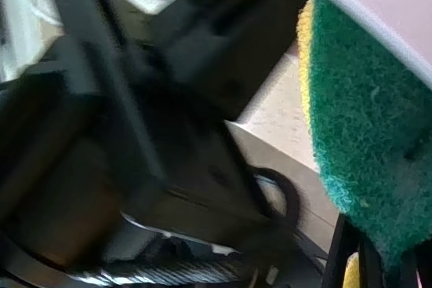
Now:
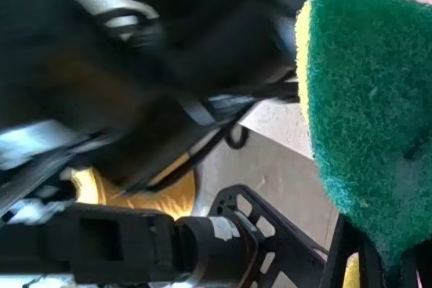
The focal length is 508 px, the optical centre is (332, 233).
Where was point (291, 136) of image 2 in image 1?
[288, 142]
